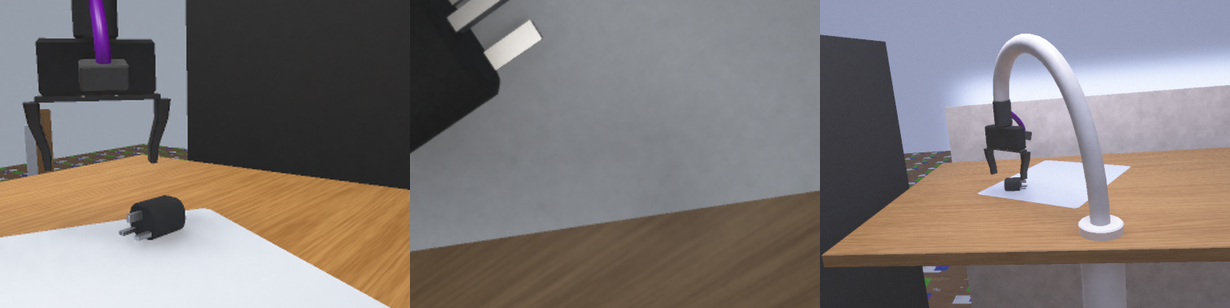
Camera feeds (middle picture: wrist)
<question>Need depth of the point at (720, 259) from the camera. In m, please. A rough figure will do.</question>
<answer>Somewhere near 0.16 metres.</answer>
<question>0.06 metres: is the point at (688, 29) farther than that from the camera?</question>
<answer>yes</answer>
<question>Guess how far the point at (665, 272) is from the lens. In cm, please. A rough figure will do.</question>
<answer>Maybe 16 centimetres.</answer>
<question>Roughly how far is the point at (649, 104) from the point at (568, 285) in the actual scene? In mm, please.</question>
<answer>Best guess: 72 millimetres.</answer>
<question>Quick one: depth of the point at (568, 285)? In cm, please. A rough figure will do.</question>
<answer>16 centimetres or so.</answer>
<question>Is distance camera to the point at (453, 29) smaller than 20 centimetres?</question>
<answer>yes</answer>
